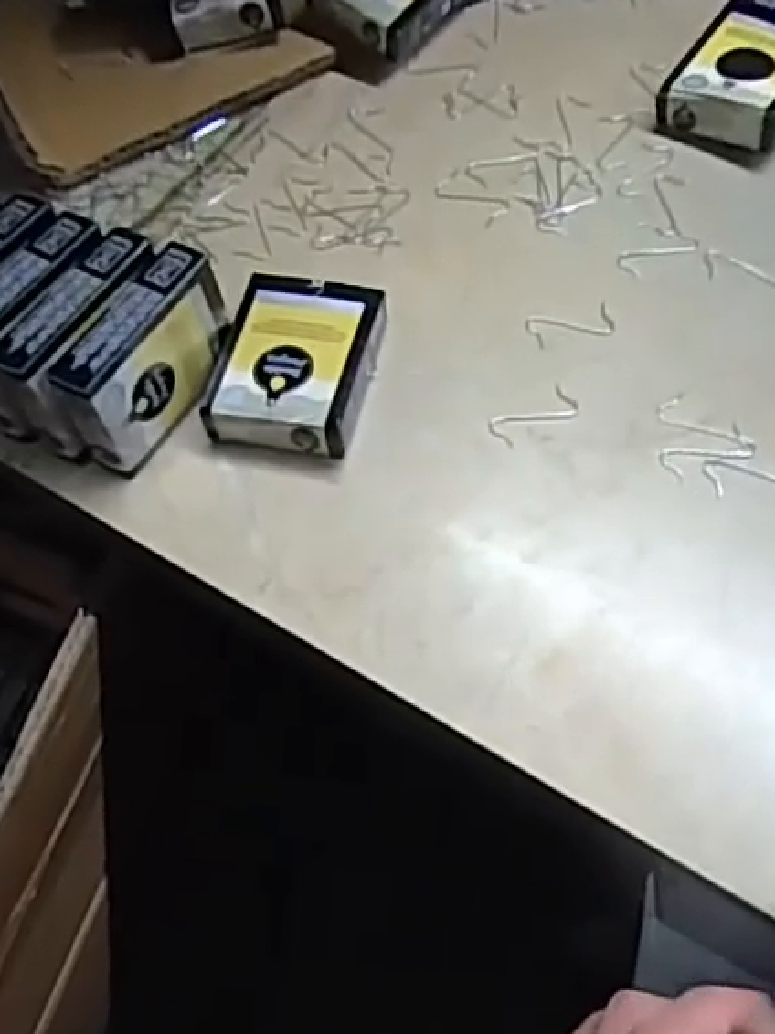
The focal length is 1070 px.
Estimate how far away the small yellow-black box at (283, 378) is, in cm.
42.0
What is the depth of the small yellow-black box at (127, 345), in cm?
40.2
